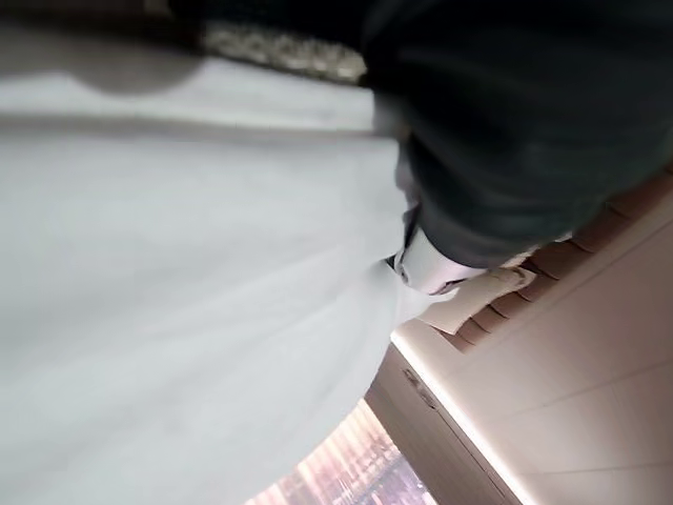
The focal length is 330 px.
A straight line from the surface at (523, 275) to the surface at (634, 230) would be 0.293m long.
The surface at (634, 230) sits 0.884m from the camera.
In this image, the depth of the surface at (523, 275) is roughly 1.039m.
